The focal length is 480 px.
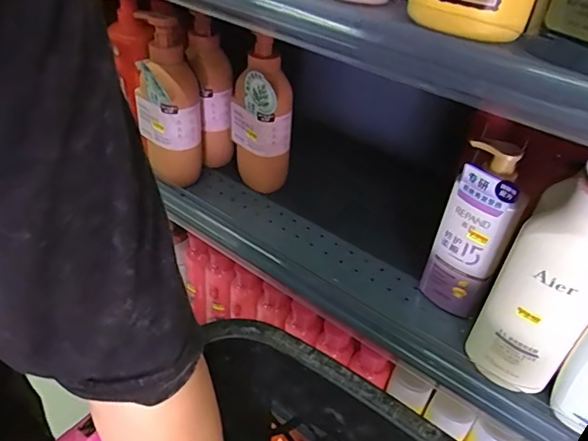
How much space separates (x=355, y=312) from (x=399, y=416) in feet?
0.751

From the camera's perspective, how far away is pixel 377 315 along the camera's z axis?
1.933 ft

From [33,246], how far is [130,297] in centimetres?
5.2

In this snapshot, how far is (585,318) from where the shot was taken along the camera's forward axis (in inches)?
16.72

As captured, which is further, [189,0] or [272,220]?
[272,220]

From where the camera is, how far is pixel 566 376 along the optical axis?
459mm

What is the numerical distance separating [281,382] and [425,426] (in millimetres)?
132

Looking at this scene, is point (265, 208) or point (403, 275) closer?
point (403, 275)

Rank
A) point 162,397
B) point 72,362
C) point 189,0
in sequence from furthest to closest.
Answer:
point 189,0
point 162,397
point 72,362

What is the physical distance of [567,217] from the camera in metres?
0.395

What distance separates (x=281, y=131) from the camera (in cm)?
67.7

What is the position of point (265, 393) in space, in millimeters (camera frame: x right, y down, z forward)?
(-28, 164, 456)

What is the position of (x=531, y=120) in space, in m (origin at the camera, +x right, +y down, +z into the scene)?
(0.173, -0.073, 0.346)

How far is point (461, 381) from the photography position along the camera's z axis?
531mm

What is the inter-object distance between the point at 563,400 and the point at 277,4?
0.471 m

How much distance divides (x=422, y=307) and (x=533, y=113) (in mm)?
312

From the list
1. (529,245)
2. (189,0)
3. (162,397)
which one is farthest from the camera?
(189,0)

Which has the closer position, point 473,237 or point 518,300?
point 518,300

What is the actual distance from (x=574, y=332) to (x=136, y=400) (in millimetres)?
384

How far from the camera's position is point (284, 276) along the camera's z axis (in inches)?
25.68

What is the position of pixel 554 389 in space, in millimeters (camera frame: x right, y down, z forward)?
(259, 168, 473)

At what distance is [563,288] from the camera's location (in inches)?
16.36

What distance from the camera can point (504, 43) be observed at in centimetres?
36.7
